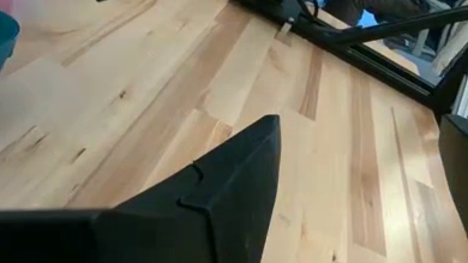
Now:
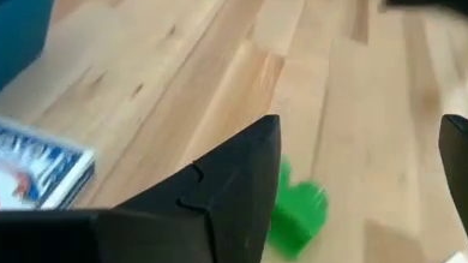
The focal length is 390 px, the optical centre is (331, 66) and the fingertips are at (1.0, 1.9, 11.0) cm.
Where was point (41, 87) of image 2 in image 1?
out of view
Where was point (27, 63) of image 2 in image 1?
out of view
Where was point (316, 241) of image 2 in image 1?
out of view
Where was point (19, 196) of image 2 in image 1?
out of view
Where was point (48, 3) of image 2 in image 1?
[1, 61]
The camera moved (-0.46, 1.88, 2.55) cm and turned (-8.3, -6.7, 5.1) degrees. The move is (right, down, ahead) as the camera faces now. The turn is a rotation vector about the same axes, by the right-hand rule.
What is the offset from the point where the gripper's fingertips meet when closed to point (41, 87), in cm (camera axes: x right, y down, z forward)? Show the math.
In image 1: out of view, so can't triangulate
Estimated depth ≈ 25.2 cm
Right of the camera ≈ -19.0 cm
Down from the camera ≈ 1.4 cm
Offset = (right, down, depth) − fingertips = (-19.0, 1.4, 25.2) − (1.0, 1.9, 11.0) = (-20.0, -0.5, 14.2) cm
If I closed now, would that point be between the fingertips? no
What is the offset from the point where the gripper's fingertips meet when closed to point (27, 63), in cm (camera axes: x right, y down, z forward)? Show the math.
In image 1: out of view, so can't triangulate
Estimated depth ≈ 25.1 cm
Right of the camera ≈ -19.9 cm
Down from the camera ≈ -0.2 cm
Offset = (right, down, depth) − fingertips = (-19.9, -0.2, 25.1) − (1.0, 1.9, 11.0) = (-20.9, -2.1, 14.1) cm
If I closed now, would that point be between the fingertips? no
